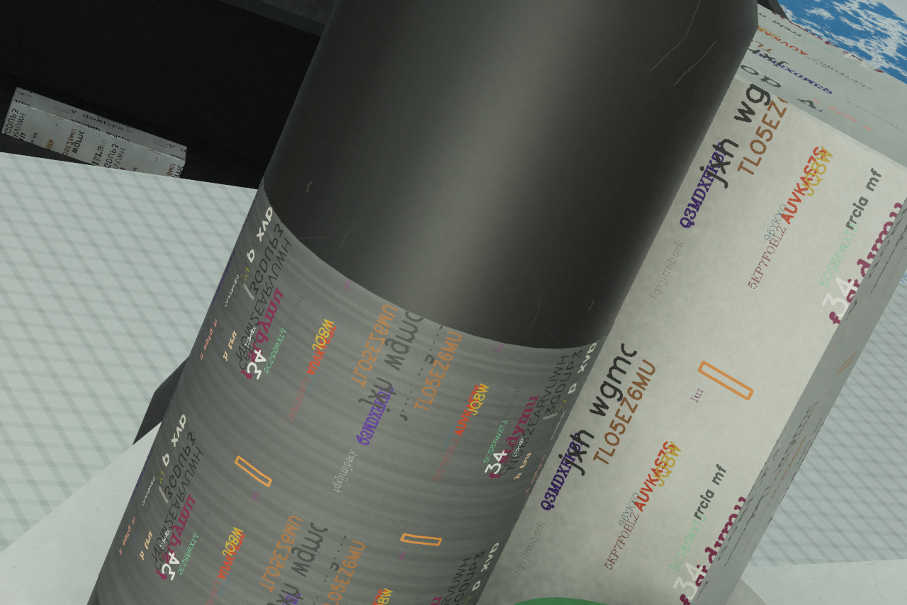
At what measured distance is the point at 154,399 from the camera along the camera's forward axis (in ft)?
3.455

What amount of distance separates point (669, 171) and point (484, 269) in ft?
0.153

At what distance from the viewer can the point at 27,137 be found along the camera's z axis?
8.516 feet

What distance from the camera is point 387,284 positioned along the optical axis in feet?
1.747

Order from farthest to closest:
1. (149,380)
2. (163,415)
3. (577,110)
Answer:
(149,380) → (163,415) → (577,110)

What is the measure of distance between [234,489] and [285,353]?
0.036 metres

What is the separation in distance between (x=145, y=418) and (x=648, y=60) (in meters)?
0.579

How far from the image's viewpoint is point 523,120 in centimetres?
51.4

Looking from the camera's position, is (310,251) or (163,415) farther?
(163,415)

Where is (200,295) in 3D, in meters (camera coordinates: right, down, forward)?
(-0.152, -0.004, 1.486)

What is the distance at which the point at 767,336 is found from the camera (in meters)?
0.606

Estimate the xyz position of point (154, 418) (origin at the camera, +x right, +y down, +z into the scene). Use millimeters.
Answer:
(-126, 49, 1046)

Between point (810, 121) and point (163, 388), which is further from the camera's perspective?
point (163, 388)

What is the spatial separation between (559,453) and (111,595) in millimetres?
122

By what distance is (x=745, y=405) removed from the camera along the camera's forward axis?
0.613m

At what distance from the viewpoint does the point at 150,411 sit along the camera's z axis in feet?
3.450

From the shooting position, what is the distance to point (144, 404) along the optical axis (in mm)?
1342

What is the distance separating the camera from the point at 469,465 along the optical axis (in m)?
0.554

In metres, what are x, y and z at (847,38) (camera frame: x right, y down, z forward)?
(1.047, -0.702, 6.585)

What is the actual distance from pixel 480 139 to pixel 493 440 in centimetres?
7.4

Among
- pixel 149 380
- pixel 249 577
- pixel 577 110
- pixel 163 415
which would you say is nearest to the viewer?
pixel 577 110

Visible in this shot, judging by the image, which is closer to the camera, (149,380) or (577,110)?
(577,110)

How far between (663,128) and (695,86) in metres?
0.011
